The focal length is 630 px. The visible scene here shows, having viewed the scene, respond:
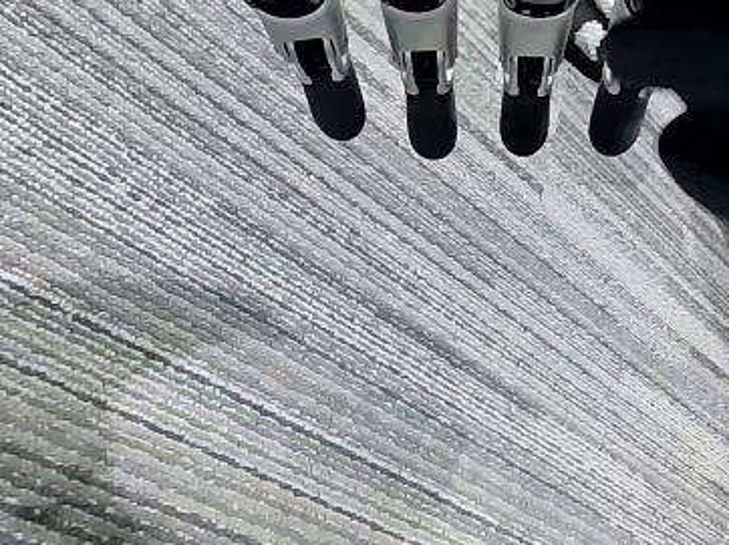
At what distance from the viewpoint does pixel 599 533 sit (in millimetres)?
399

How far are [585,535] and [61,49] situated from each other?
0.393 meters

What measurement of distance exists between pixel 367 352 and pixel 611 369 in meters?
0.233

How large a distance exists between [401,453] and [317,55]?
0.235 metres

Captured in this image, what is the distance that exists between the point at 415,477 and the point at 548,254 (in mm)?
223

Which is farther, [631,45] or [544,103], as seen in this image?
[544,103]

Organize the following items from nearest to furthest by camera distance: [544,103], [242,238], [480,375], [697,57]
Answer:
[697,57]
[544,103]
[242,238]
[480,375]

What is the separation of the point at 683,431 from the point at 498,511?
0.799 feet

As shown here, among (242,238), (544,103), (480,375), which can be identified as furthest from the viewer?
(480,375)

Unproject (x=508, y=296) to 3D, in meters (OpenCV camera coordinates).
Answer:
(0.100, 0.017, 0.429)

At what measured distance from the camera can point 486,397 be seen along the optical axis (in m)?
0.379

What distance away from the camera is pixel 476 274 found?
41.6cm

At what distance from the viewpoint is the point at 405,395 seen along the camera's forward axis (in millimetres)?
344

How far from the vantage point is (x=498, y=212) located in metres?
0.458

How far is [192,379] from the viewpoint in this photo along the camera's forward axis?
0.281 m

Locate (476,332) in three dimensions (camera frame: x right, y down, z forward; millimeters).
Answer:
(71, 39, 395)

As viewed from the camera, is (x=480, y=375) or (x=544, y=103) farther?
(x=480, y=375)

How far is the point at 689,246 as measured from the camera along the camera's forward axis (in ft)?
2.078

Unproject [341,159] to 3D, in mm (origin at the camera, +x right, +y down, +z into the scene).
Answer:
(-13, -67, 381)

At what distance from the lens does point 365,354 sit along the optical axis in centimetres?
33.8

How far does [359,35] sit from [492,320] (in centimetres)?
21.3

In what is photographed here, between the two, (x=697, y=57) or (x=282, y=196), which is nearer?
(x=697, y=57)

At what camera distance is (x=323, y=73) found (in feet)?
0.506
